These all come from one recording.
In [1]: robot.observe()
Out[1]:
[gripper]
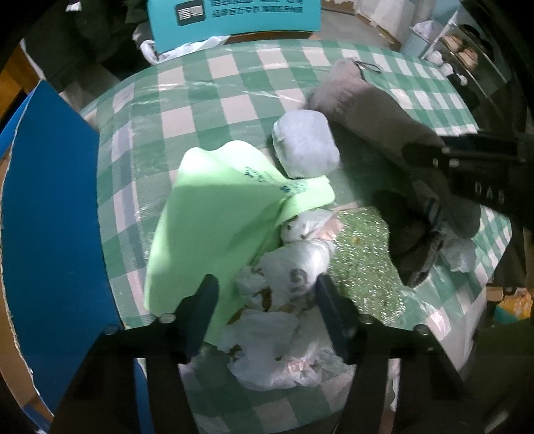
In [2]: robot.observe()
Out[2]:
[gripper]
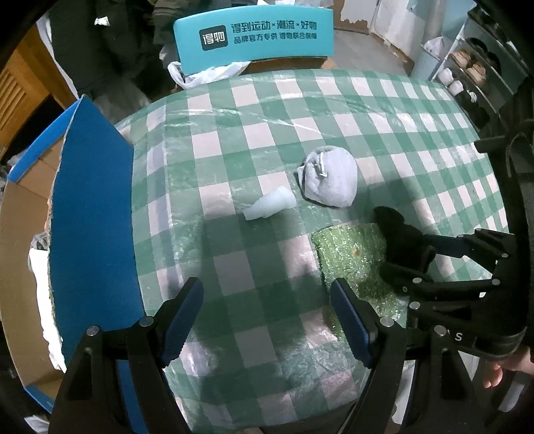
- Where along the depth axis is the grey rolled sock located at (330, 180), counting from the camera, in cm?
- 15.8 centimetres.
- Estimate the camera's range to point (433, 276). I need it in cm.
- 17.0 centimetres.
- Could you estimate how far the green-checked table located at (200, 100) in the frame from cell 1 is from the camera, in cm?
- 16.8 centimetres.
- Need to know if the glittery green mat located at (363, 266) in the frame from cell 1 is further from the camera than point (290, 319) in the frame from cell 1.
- Yep.
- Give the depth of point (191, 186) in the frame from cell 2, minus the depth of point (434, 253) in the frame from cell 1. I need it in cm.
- 6.8 centimetres.
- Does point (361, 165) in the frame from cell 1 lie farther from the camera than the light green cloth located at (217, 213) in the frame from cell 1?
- Yep.
